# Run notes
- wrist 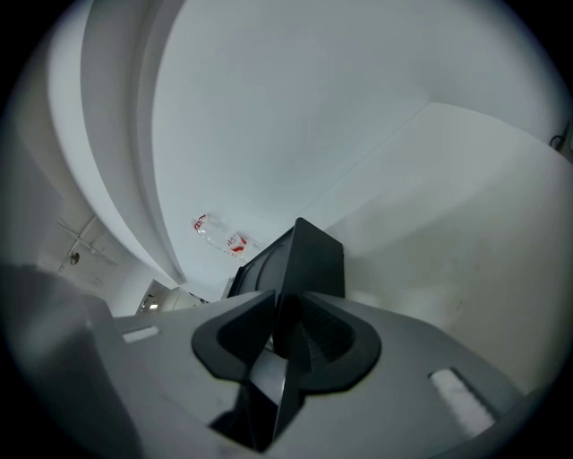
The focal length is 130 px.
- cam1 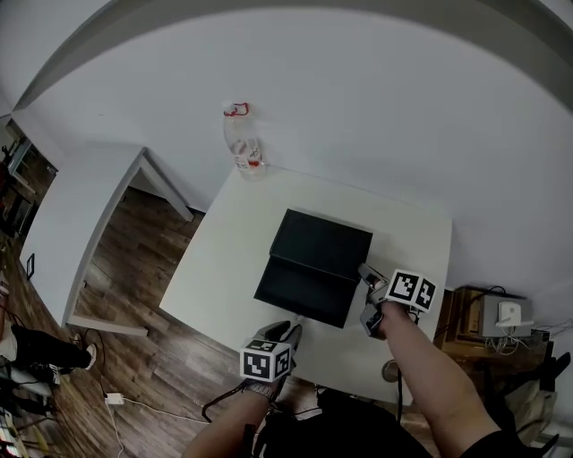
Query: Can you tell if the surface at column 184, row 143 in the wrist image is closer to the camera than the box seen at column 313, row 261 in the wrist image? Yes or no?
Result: no
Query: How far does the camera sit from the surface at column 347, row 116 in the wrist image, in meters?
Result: 0.192 m
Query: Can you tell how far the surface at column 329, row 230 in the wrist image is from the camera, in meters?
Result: 0.231 m
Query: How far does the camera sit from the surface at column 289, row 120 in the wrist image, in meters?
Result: 0.219 m
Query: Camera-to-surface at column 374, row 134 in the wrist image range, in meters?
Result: 0.203 m
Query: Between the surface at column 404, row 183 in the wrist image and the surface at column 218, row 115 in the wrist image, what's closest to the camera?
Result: the surface at column 404, row 183 in the wrist image
